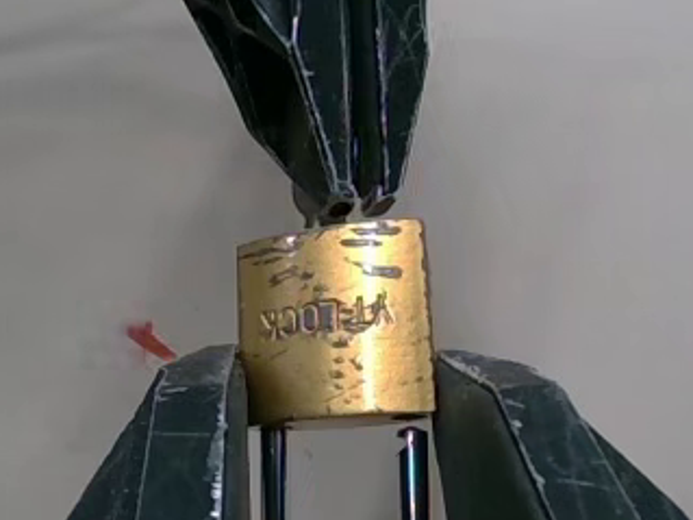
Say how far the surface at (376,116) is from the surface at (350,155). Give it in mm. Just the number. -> 7
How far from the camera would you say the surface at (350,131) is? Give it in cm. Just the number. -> 10.8
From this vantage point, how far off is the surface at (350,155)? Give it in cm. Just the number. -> 10.6
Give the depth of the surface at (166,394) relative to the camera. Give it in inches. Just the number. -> 3.3
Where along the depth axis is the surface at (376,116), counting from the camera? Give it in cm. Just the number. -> 11.0
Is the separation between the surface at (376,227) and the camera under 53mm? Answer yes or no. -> no
